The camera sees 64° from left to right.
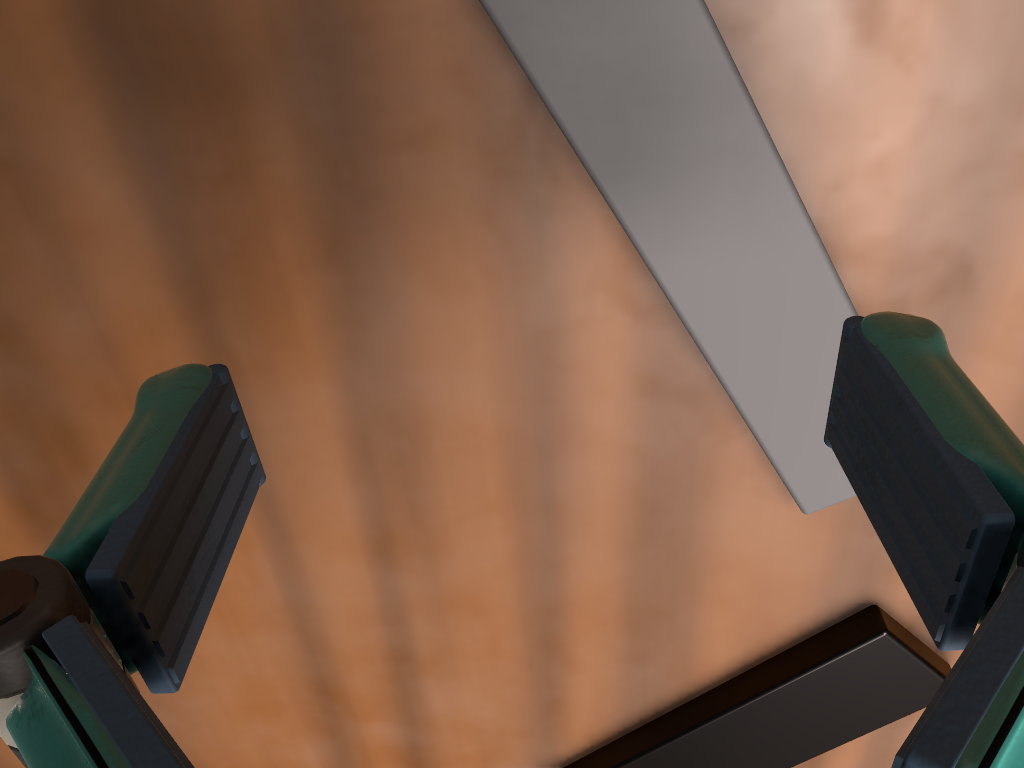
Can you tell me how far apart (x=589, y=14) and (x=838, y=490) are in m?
0.158

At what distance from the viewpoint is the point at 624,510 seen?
271 millimetres

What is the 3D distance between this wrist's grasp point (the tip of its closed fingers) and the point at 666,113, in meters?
0.087

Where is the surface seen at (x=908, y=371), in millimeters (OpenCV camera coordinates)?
(54, -2, 113)

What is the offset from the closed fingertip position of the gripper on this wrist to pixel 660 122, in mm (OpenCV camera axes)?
(30, -62, 52)

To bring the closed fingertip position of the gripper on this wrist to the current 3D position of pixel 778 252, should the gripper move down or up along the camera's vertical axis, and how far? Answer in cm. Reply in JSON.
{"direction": "up", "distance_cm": 3.5}

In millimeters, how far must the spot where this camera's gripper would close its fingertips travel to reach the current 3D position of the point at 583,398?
110

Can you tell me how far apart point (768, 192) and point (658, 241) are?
0.028 m

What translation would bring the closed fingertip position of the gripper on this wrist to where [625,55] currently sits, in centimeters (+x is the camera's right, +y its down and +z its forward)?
(2.1, -7.4, 4.4)

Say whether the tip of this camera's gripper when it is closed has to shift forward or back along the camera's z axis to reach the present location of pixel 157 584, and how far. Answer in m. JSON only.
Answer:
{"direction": "back", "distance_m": 0.032}

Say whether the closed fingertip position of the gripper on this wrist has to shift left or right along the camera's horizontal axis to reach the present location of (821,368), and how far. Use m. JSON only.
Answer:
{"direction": "right", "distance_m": 0.081}

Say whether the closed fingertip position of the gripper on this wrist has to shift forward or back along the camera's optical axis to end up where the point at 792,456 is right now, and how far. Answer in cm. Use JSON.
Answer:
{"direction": "forward", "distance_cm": 10.8}

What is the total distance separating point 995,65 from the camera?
0.610 ft

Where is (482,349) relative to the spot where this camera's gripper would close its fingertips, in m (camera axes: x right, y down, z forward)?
(-0.012, -0.012, 0.100)

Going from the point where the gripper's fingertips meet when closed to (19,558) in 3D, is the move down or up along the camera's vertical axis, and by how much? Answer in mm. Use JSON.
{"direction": "down", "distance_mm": 18}

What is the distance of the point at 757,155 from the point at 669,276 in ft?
0.119

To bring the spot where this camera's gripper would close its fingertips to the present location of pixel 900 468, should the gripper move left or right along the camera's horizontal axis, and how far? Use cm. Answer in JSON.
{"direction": "right", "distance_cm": 4.8}

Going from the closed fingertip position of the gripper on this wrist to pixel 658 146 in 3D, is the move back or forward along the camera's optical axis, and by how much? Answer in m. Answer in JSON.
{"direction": "forward", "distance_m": 0.055}

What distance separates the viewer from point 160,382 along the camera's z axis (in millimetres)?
126

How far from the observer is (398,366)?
24.1cm
